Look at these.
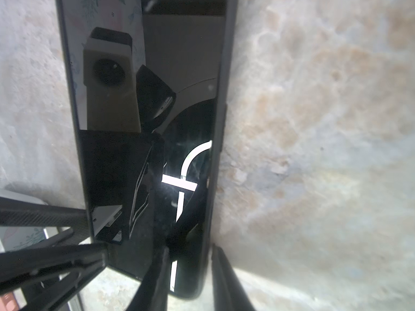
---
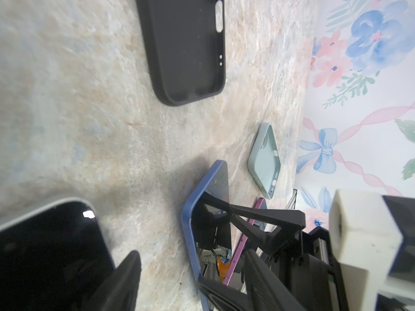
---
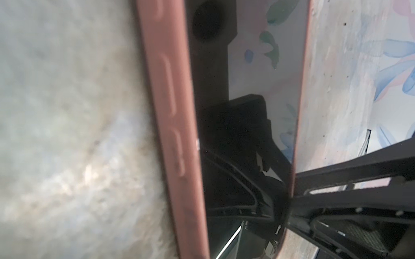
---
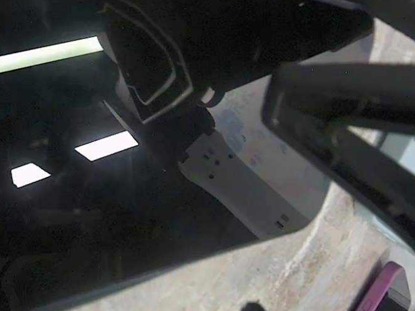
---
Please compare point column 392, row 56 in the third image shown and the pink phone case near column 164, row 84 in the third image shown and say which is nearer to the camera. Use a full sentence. Of point column 392, row 56 in the third image shown and the pink phone case near column 164, row 84 in the third image shown, the one in front from the camera's view is the pink phone case near column 164, row 84 in the third image shown.
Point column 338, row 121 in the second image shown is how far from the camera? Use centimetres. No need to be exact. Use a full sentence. The camera is separated from point column 338, row 121 in the second image shown by 59 cm.
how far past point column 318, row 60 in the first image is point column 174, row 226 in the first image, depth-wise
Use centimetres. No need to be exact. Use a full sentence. Along the depth axis, point column 174, row 226 in the first image lies beyond point column 318, row 60 in the first image by 3 cm.
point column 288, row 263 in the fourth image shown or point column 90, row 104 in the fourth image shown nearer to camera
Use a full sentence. From the camera's viewpoint, the closer of point column 288, row 263 in the fourth image shown and point column 90, row 104 in the fourth image shown is point column 90, row 104 in the fourth image shown.
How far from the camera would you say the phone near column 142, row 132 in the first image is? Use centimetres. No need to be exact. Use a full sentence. The estimated depth of the phone near column 142, row 132 in the first image from the camera is 8 cm.
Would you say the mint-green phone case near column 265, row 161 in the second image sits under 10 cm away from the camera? nope
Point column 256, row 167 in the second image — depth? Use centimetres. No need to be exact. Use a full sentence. In camera coordinates, point column 256, row 167 in the second image has a depth of 28 cm.
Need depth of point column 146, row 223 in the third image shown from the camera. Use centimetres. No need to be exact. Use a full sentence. The estimated depth of point column 146, row 223 in the third image shown from the camera is 7 cm.
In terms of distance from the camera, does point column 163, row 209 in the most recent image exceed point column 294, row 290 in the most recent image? nope
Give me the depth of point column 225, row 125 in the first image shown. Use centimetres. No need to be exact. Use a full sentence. The z-distance from the camera to point column 225, row 125 in the first image shown is 8 cm.
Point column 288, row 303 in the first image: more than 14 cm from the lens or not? nope
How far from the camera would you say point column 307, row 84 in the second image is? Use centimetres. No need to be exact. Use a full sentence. From where the picture was taken, point column 307, row 84 in the second image is about 54 cm away.
